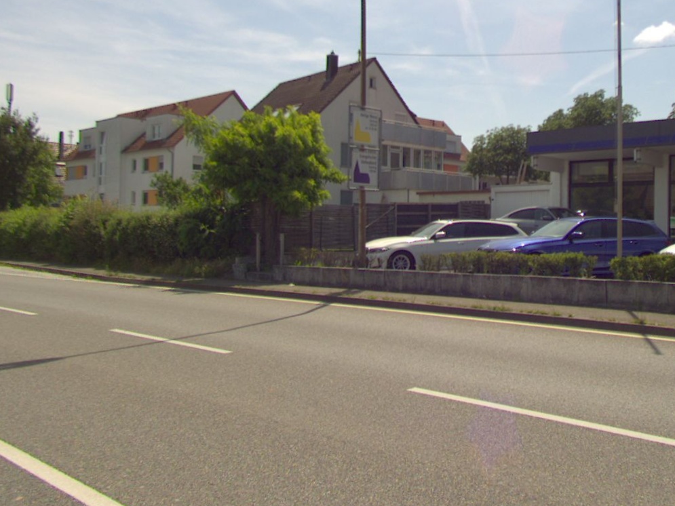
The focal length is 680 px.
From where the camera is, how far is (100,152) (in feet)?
219

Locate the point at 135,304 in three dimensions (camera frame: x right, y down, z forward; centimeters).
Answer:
(-388, 94, 1406)

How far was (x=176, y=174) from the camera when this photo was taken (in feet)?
190

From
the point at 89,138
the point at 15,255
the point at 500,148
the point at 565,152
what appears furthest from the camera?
the point at 89,138

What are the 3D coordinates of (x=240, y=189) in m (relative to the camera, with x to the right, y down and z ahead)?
(-2.43, -1.60, 17.90)

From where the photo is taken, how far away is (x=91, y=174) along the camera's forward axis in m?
68.7

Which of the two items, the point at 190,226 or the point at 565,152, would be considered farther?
the point at 565,152

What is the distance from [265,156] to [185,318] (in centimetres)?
694

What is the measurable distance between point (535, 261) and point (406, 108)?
33535mm

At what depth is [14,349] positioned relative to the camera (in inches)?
366

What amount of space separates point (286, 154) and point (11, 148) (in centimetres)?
3385

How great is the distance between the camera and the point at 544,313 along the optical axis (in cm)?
981

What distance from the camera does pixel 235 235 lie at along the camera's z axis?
19.7 meters

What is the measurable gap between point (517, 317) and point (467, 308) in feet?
3.23

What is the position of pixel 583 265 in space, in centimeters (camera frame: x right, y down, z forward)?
(417, 22, 1108)

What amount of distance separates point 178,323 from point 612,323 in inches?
259

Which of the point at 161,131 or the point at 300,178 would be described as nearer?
the point at 300,178

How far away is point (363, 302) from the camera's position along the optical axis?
41.3 feet

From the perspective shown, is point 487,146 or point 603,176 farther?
point 487,146

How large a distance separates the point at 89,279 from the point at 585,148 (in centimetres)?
1573

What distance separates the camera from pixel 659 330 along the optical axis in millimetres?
8362

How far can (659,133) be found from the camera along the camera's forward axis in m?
18.7

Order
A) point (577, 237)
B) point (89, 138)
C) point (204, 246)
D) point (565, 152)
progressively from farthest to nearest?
point (89, 138)
point (565, 152)
point (204, 246)
point (577, 237)
